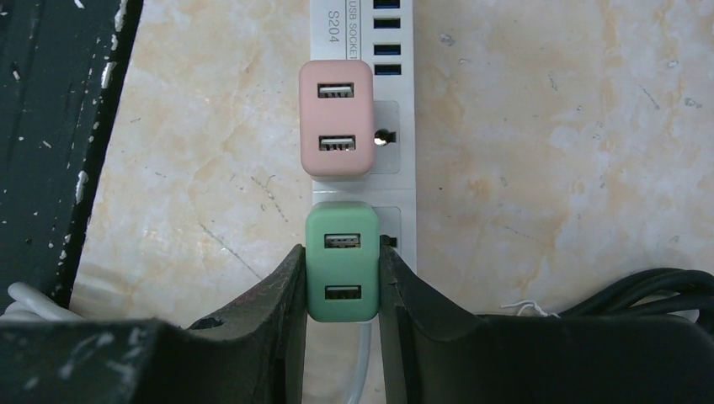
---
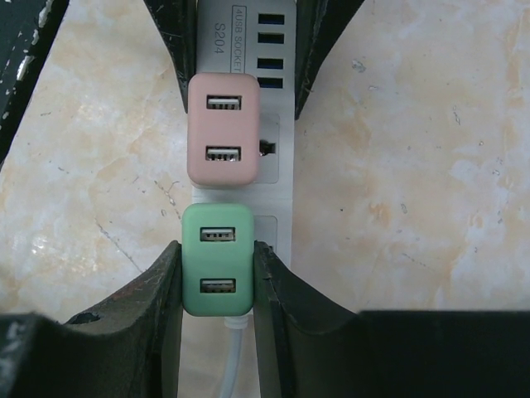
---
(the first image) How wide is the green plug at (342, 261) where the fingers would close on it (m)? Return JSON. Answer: {"value_m": 0.025}
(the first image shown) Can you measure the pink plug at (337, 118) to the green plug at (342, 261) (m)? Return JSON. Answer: {"value_m": 0.049}
